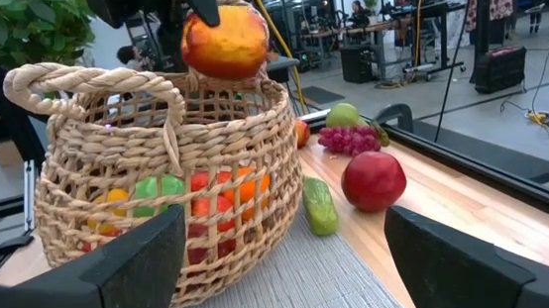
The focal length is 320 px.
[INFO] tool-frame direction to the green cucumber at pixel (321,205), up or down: down
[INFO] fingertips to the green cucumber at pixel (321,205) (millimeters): 304
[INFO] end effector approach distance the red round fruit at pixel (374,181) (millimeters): 272
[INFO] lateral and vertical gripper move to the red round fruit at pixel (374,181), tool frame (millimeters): right by 130, down by 109
